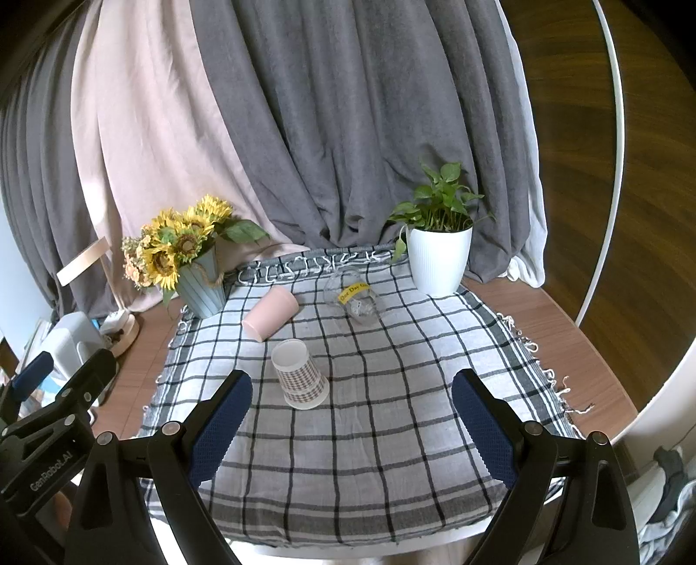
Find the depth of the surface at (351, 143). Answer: 49.7 cm
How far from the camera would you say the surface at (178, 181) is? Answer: 53.8 cm
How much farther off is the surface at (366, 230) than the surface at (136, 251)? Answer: 22.8 cm
